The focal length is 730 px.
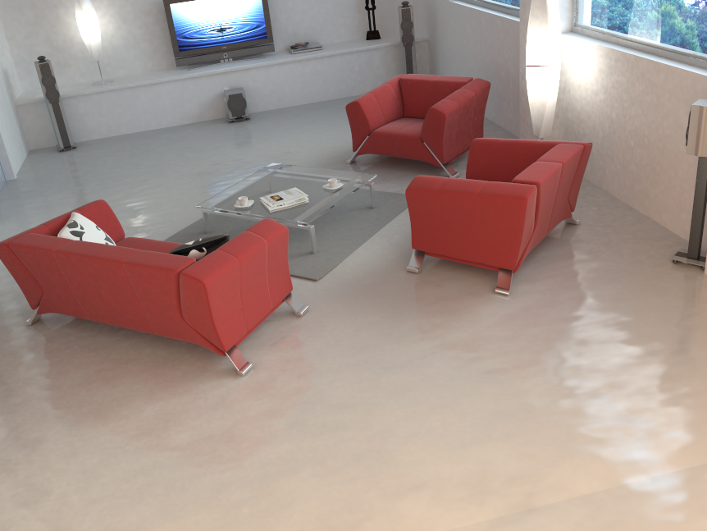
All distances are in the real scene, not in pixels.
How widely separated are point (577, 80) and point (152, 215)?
4.06 m

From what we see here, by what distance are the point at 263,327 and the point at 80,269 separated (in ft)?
4.02

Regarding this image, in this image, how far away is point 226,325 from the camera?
435 centimetres

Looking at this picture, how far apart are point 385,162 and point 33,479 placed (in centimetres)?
479

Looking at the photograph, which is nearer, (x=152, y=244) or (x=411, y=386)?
(x=411, y=386)

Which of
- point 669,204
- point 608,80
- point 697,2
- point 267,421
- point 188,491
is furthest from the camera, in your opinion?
point 608,80

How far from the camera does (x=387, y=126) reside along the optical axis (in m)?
7.29

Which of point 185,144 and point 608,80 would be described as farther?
point 185,144

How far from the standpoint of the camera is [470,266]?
534cm

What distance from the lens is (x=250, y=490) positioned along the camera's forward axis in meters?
3.53

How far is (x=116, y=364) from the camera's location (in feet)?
15.2

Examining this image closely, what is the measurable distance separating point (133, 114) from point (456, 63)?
13.9ft

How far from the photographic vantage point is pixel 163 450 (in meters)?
3.85

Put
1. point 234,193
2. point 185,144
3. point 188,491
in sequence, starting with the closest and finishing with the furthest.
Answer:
point 188,491 → point 234,193 → point 185,144

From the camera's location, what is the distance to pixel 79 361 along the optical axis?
15.5 ft

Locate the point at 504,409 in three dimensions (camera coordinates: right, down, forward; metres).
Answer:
(0.80, 0.76, 3.89)

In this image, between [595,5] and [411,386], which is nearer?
[411,386]

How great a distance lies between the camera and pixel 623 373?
407 cm

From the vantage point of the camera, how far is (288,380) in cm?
430

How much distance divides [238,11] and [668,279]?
6875 mm

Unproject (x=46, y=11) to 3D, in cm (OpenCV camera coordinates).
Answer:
(-398, -329, 925)

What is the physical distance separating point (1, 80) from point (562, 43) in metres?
6.46

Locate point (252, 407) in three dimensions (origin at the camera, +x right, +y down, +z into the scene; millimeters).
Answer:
(-573, 801, 4106)
